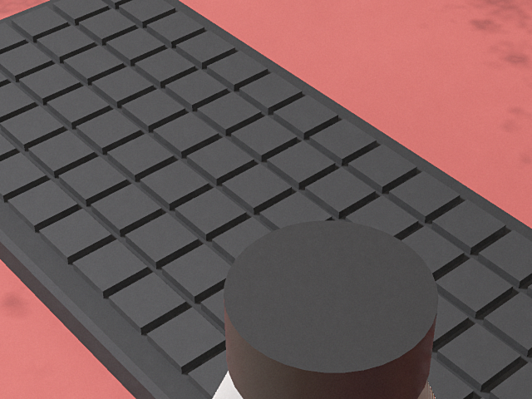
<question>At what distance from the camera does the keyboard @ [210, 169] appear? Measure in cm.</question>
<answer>37.2 cm.</answer>
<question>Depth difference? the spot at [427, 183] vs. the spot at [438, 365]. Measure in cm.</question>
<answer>5.9 cm.</answer>
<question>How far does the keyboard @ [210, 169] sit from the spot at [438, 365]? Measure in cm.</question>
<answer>10.7 cm.</answer>
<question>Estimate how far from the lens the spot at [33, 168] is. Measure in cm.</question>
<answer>37.4 cm.</answer>
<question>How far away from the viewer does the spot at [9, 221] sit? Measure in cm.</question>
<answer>35.8 cm.</answer>
